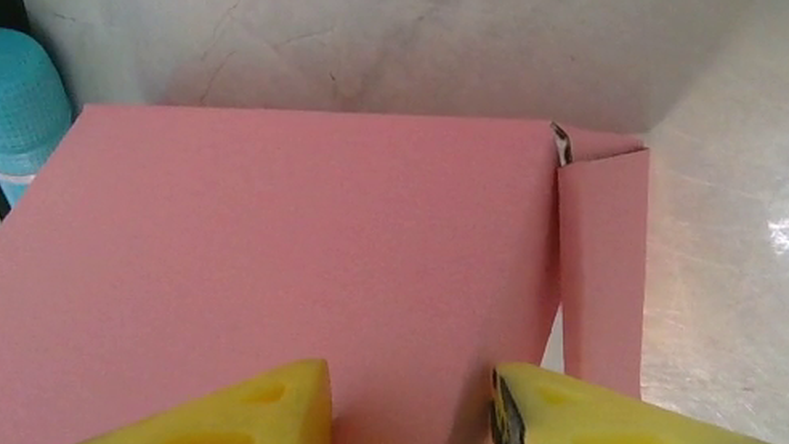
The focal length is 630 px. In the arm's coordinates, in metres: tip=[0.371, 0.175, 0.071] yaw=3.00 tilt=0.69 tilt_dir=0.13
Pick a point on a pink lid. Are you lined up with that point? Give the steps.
Pink lid: at (297, 234)
Where the gripper would land if it went straight down: (472, 323)
Gap right in the picture: about -0.045 m
Gap up in the picture: about -0.008 m, ignoring height (the point only appears above the landing spot because of the viewpoint)
Picture right, in the arm's axes = (cos(yaw), sin(yaw)) = (cos(3.00), sin(3.00)) = (-0.990, 0.141)
Picture up, in the arm's axes = (-sin(yaw), cos(yaw)) = (-0.141, -0.990)
Move = gap right * picture right + gap up * picture up = -0.045 * (-0.990, 0.141) + (-0.008) * (-0.141, -0.990) = (0.046, 0.002) m
Goal = tip + move = (0.371, 0.175) + (0.046, 0.002) = (0.417, 0.177) m
Length of the move = sqrt(0.046^2 + 0.002^2) = 0.046 m
Lined up (within 0.02 m)? 0.046 >= 0.02, so no
